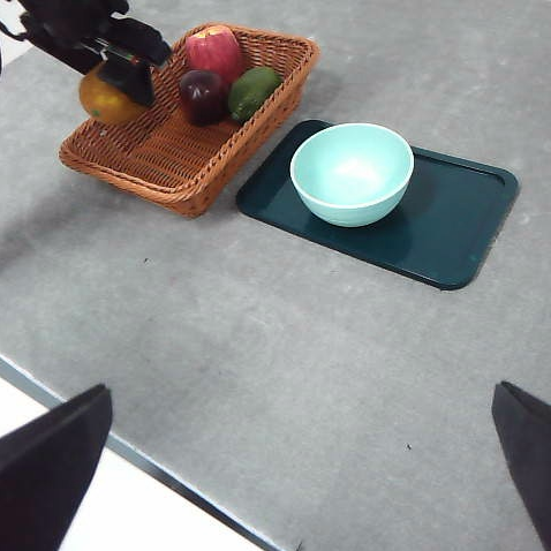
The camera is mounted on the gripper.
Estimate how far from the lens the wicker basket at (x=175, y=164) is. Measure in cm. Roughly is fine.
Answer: 62cm
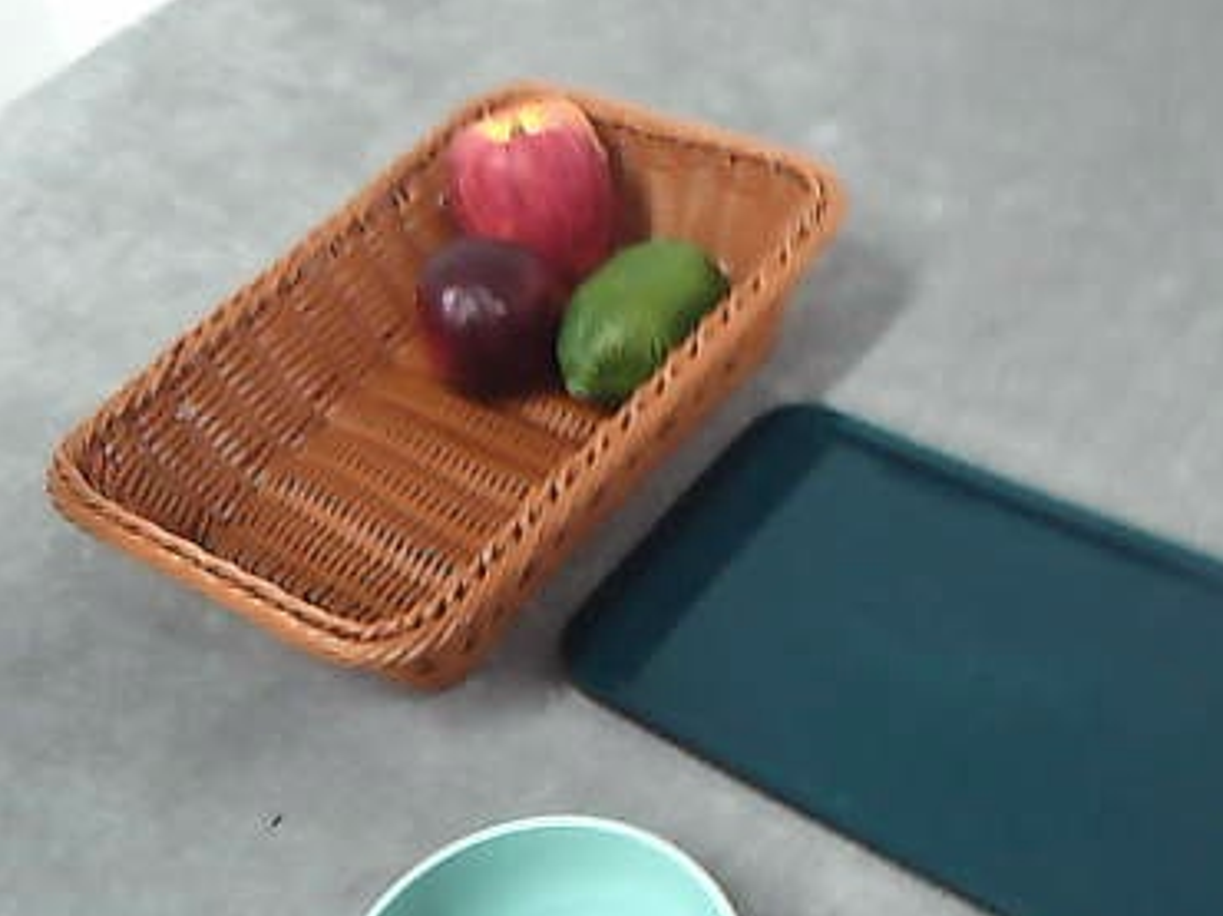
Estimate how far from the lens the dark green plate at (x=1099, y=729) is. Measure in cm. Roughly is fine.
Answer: 49cm
